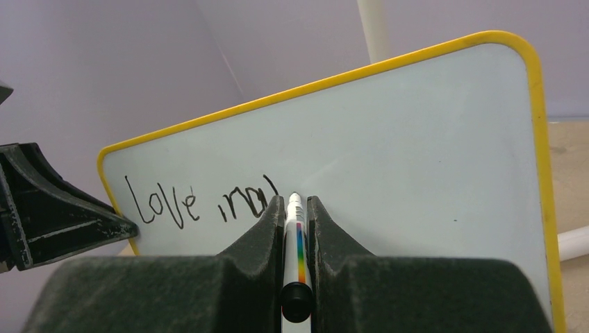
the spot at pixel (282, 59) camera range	73.9 centimeters
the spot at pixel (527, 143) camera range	15.8 centimeters
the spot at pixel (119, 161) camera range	27.3 centimeters
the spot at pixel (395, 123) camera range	18.0 centimeters
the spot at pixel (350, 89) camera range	18.5 centimeters
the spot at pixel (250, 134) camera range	21.8 centimeters
